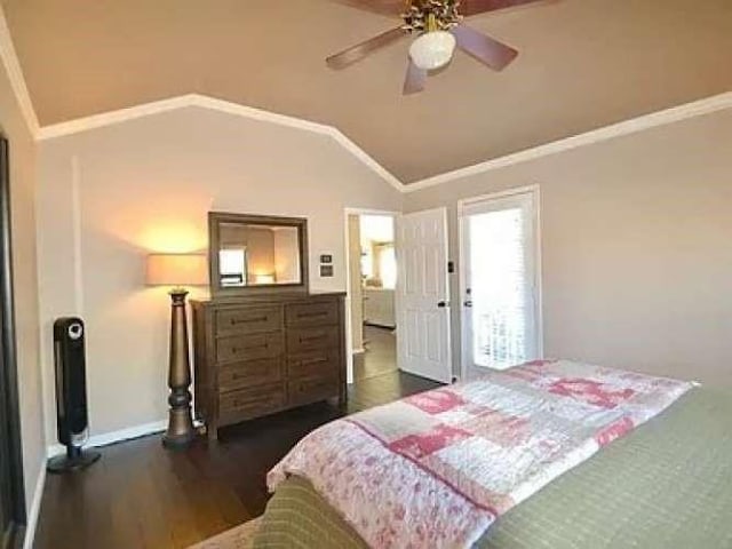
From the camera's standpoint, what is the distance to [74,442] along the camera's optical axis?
3.03 meters

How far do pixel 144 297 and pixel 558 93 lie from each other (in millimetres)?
3647

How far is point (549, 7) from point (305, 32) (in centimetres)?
146

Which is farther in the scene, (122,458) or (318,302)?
(318,302)

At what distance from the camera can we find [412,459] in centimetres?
129

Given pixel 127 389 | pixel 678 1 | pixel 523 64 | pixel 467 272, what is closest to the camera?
pixel 678 1

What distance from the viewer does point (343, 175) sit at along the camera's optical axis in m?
4.86

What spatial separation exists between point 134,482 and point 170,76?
281 centimetres

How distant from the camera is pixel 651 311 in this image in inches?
128

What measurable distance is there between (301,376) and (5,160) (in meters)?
2.61

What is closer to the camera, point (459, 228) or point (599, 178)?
point (599, 178)

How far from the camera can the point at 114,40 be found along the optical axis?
7.89 ft

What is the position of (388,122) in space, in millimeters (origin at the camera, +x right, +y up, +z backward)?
(218, 1483, -4152)

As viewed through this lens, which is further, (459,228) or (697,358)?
(459,228)

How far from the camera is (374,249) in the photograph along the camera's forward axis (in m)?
11.0

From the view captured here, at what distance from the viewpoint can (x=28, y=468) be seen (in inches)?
88.7

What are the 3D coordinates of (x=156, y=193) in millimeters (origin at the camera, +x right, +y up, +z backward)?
(-1787, 687, -3613)

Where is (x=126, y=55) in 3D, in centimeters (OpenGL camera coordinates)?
(-147, 134, -260)

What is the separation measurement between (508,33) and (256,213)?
8.66ft

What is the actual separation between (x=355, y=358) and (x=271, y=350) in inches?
110

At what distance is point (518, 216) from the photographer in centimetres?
413

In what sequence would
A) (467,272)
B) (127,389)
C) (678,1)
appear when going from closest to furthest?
(678,1) < (127,389) < (467,272)

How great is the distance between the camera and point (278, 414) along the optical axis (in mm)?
3947
